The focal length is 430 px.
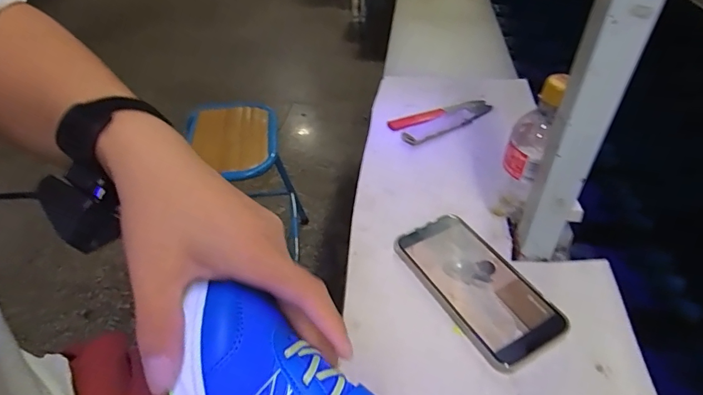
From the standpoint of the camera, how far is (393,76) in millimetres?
753

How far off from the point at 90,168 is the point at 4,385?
0.165 meters

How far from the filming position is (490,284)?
0.394m

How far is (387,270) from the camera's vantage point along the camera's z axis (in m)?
0.427

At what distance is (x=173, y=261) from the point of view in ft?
0.785

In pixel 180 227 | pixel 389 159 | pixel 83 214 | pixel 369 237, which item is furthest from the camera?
pixel 389 159

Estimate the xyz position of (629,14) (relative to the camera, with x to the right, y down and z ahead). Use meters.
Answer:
(0.179, -0.118, 0.273)

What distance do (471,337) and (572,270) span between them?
0.123m

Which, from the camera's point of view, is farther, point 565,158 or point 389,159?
point 389,159

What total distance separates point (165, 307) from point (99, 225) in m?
0.084

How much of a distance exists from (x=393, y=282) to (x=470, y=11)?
852 millimetres

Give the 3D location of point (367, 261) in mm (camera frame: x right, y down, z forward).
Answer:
(17, 65, 437)

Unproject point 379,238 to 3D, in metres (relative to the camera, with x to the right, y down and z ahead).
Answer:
(0.030, 0.043, 0.455)

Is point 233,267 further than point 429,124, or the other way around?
point 429,124

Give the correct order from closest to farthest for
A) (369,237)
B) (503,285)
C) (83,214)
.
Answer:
(83,214) → (503,285) → (369,237)

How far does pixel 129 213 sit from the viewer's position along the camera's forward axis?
244 mm

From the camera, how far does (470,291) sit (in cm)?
39.2

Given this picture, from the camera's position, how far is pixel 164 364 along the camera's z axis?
218mm

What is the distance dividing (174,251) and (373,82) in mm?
2140

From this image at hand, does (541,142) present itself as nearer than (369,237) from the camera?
Yes

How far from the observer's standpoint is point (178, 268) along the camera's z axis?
23.9 cm

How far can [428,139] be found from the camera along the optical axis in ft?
1.919

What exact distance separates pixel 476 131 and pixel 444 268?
271mm
